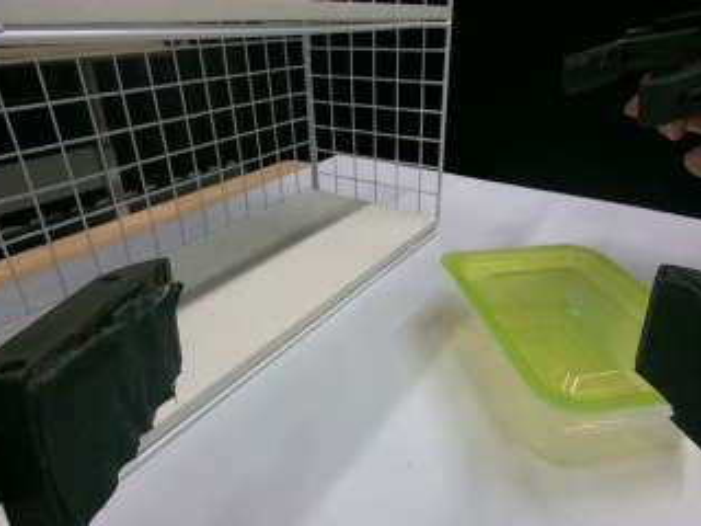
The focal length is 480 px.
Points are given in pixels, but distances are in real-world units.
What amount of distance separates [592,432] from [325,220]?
0.295m

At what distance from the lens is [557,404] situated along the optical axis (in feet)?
0.654

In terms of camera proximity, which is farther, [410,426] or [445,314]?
[445,314]

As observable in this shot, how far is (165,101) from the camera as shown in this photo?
54.6 centimetres

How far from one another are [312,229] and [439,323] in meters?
0.164

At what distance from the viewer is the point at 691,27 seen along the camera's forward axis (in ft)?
0.972

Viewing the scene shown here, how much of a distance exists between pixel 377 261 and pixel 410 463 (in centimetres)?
18.5

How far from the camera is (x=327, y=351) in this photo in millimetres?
311

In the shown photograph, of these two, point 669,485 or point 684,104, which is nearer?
point 669,485

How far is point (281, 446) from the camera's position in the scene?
0.799 feet

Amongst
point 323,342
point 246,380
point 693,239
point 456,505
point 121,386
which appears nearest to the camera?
point 121,386

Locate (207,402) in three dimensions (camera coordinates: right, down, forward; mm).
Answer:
(-79, 77, 265)

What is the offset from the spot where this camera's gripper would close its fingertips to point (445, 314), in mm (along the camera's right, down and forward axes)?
(57, 30, 233)

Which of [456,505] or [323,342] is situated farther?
[323,342]

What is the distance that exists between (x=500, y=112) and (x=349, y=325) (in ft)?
1.864

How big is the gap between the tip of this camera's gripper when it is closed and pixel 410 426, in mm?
162

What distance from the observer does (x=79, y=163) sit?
0.450m

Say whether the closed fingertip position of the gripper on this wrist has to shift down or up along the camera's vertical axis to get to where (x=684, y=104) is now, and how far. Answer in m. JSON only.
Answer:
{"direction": "up", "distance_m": 0.091}

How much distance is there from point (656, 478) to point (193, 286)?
30.8 cm

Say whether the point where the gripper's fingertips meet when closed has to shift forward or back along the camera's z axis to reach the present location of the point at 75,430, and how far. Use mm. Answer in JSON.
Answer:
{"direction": "back", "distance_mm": 54}

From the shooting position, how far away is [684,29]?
0.296m

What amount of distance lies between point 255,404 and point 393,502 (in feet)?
0.317

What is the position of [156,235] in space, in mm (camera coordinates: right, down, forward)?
(-166, -24, 411)

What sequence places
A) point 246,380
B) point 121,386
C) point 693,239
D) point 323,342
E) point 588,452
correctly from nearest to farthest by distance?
1. point 121,386
2. point 588,452
3. point 246,380
4. point 323,342
5. point 693,239

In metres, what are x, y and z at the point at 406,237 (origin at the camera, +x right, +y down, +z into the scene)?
(0.050, -0.023, 0.427)

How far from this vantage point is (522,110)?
743 mm

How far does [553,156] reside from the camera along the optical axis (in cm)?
74.5
